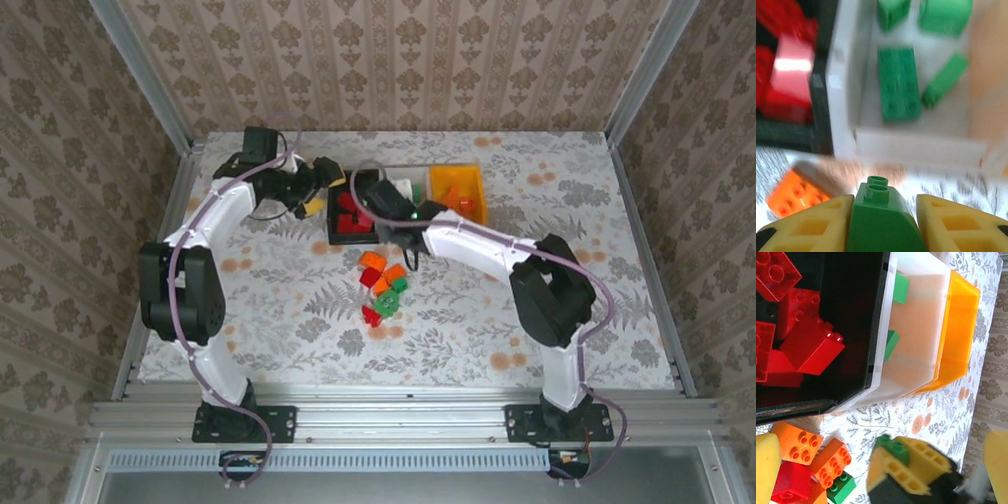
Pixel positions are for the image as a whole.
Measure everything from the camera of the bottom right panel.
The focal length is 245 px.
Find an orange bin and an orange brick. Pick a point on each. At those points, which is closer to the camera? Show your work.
Orange bin: at (959, 335), depth ≈ 40.0 cm
Orange brick: at (800, 443), depth ≈ 24.2 cm
Comparison: 24.2 < 40.0
Answer: orange brick
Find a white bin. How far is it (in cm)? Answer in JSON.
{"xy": [922, 328], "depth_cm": 31.4}
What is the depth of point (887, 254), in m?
0.205
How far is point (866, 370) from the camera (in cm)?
21.0
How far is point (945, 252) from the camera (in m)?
0.443
